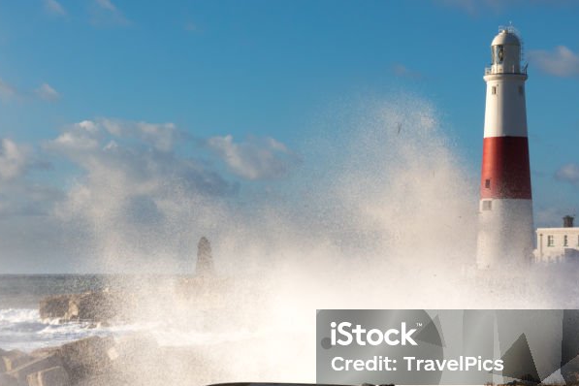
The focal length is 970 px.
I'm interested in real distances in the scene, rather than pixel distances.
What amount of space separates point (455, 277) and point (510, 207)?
3398mm

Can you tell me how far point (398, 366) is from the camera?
20310 millimetres

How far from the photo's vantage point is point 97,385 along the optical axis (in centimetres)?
2921

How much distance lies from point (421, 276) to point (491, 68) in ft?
26.7

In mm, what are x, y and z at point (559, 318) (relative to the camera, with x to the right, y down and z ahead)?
(5861, 2748, 21474)

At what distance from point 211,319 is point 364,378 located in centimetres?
3301

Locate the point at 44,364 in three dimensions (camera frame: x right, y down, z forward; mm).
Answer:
(-7623, 5322, 29471)

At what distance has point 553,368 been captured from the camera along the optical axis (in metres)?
21.3

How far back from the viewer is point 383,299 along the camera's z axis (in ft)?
114

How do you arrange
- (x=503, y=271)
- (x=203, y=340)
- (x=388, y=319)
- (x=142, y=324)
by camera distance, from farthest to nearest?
(x=142, y=324) → (x=203, y=340) → (x=503, y=271) → (x=388, y=319)

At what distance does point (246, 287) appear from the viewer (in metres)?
47.8

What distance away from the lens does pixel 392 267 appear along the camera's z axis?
37.8 metres

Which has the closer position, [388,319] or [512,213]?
[388,319]

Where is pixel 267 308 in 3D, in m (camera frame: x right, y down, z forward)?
(-0.95, 4.92, 40.95)

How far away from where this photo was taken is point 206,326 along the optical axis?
5170 cm

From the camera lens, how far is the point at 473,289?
34.2 m

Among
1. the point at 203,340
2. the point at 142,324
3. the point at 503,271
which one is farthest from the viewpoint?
the point at 142,324

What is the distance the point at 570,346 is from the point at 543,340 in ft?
3.32

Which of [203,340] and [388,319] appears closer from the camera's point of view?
[388,319]

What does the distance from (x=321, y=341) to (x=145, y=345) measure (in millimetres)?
15252

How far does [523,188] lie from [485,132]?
2530 mm

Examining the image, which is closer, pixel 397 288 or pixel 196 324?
pixel 397 288

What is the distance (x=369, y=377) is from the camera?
65.8ft
